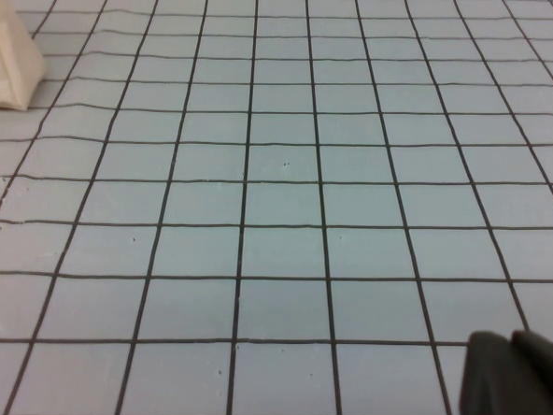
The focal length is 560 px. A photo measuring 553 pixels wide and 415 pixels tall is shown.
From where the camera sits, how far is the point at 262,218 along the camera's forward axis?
1.174 ft

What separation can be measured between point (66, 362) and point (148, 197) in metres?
0.120

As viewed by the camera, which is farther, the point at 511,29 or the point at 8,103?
the point at 511,29

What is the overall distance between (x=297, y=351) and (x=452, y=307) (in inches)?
3.78

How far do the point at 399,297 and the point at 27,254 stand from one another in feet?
0.702

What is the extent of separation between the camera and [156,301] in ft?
1.007

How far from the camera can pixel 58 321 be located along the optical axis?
0.293m

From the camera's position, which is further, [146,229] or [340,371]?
[146,229]

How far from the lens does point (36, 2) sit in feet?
1.719

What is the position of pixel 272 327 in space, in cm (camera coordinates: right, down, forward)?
(-0.2, 6.5, 30.2)

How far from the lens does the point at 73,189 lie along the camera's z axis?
36.2cm

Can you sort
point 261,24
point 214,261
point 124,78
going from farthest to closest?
point 261,24
point 124,78
point 214,261

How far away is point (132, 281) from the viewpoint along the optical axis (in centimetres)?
31.5

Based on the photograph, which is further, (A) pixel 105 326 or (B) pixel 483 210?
(B) pixel 483 210

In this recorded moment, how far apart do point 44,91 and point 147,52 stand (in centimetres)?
9.4

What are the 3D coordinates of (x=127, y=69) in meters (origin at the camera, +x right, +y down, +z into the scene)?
(-0.121, -0.112, 0.462)

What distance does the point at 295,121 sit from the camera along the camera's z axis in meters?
0.433

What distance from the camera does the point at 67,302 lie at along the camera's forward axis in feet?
0.991

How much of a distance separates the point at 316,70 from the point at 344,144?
10.0cm

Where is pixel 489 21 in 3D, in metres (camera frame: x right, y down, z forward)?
(0.216, -0.190, 0.580)

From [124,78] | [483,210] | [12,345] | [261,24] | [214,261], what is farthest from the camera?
[261,24]

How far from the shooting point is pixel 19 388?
0.267 m

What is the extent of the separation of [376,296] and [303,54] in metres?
0.263
